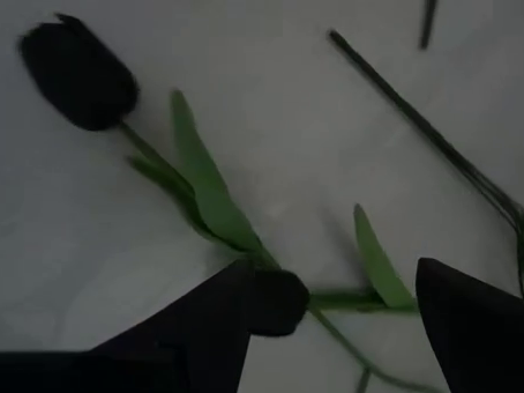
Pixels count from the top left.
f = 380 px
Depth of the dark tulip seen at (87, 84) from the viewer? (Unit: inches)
It's roughly 6.2 in from the lens.
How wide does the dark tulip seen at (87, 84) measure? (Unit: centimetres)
I'd say 3.3 cm.
